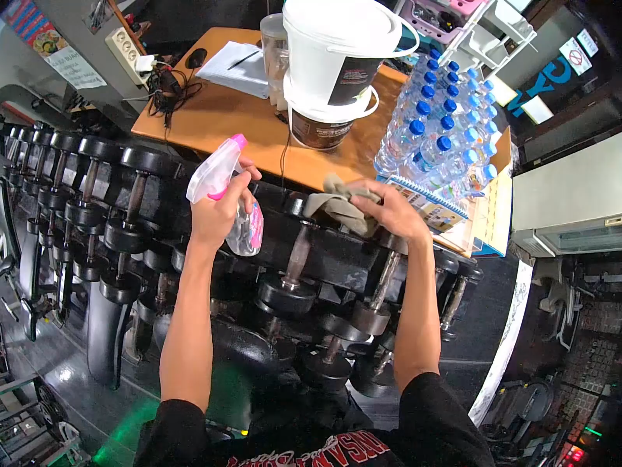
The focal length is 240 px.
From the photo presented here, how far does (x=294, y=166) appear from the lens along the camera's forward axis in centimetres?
60.9

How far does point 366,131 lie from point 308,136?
20.7cm

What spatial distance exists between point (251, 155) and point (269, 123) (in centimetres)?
10.8

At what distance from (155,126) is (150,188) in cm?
25.6

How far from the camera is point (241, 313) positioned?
807 mm

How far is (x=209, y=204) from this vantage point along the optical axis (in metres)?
0.25

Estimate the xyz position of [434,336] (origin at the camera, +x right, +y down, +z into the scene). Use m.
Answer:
(0.202, 0.162, 0.323)

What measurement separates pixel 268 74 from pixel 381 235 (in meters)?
0.48

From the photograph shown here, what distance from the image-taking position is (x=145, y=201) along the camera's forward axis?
49.2 cm

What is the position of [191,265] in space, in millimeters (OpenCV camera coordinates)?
(-144, 39, 261)

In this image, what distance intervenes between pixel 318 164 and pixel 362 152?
13.7 cm

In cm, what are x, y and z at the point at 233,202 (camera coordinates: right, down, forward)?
(-8.4, -3.5, 24.9)

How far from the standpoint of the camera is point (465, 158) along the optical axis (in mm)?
432

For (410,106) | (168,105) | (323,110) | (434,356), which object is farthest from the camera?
(168,105)

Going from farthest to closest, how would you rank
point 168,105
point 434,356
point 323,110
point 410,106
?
point 168,105
point 410,106
point 323,110
point 434,356

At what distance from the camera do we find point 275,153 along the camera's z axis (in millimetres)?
618

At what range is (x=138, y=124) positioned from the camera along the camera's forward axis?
58.2 centimetres

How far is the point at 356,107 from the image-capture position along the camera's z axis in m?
0.44

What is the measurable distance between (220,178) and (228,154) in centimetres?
2.8

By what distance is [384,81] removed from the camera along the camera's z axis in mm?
687

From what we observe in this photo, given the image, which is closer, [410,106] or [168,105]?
[410,106]

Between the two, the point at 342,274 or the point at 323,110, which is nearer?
the point at 323,110
